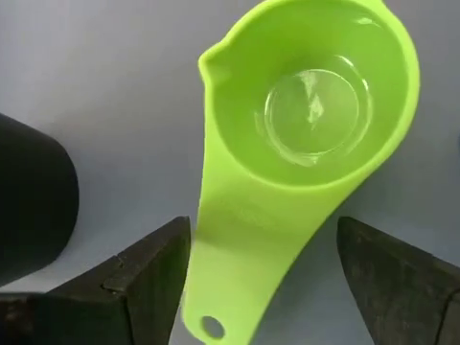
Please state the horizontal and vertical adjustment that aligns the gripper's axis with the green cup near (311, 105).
right: 19 millimeters, up: 39 millimeters
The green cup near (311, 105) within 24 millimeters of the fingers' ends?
no
